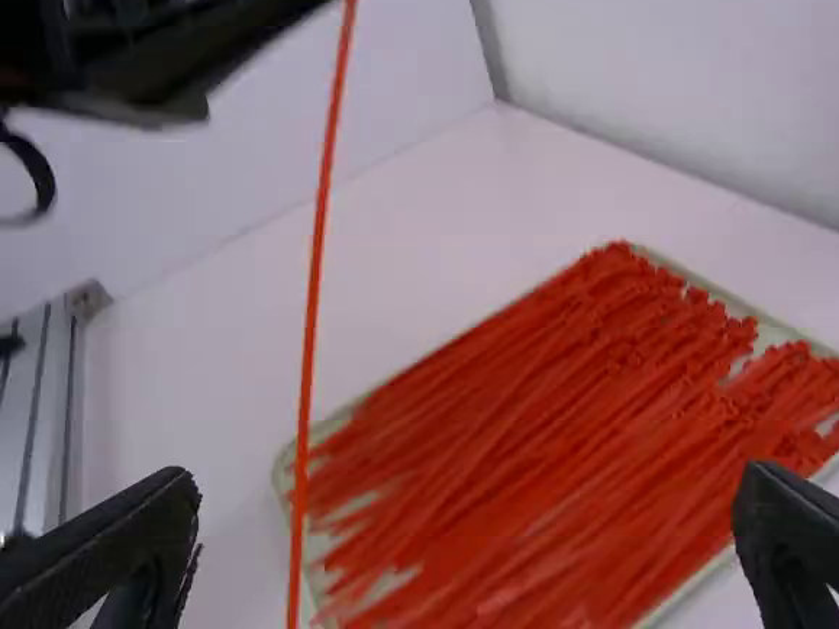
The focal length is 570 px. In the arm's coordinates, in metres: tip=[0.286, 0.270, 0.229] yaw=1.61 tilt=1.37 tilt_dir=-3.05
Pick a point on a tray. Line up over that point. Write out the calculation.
Tray: at (774, 331)
Going straight down, the gripper lands: below the image
Error right in the image: about 0.168 m
Error up in the image: about 0.260 m
Image right, in the arm's axes = (cos(yaw), sin(yaw)) = (cos(1.61), sin(1.61)) = (-0.039, 0.999)
Image up, in the arm's axes = (-sin(yaw), cos(yaw)) = (-0.999, -0.039)
Move = error right * image right + error up * image up = 0.168 * (-0.039, 0.999) + 0.260 * (-0.999, -0.039) = (-0.266, 0.158) m
Goal = tip + move = (0.286, 0.270) + (-0.266, 0.158) = (0.020, 0.428) m
Length of the move = sqrt((-0.266)^2 + 0.158^2) = 0.309 m
Already lined up (within 0.02 m)? 0.309 >= 0.02, so no
